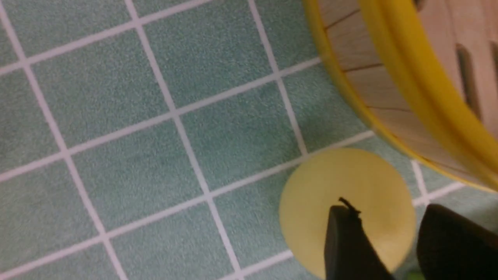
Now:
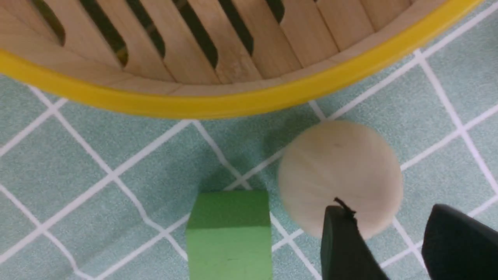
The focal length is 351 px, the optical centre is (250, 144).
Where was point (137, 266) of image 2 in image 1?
out of view
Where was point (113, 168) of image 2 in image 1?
hidden
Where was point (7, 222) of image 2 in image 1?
[199, 251]
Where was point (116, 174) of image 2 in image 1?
hidden
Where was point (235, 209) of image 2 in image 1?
out of view
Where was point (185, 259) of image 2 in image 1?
out of view
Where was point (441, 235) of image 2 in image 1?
on the gripper
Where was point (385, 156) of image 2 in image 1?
out of view
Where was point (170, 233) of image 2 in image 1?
out of view
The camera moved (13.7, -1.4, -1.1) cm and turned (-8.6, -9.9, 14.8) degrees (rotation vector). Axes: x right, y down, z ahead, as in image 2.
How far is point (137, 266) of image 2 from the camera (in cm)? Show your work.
Same point in image 1: out of view, so can't triangulate
Depth by eye ≈ 18.3 cm
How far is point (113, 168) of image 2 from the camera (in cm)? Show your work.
Same point in image 1: hidden, so can't triangulate
Depth by eye ≈ 16.9 cm
